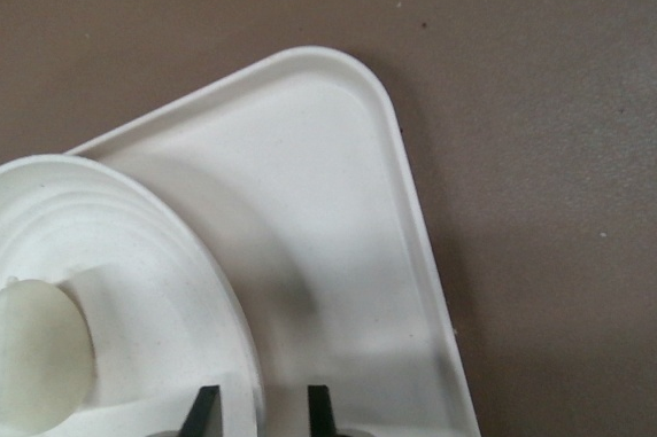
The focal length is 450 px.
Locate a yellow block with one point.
not in frame
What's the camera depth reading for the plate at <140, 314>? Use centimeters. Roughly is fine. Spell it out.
twenty centimetres
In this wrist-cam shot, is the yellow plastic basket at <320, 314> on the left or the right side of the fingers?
can't see any yellow plastic basket
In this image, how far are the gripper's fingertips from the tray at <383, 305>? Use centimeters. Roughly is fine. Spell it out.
six centimetres
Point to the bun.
<21, 363>
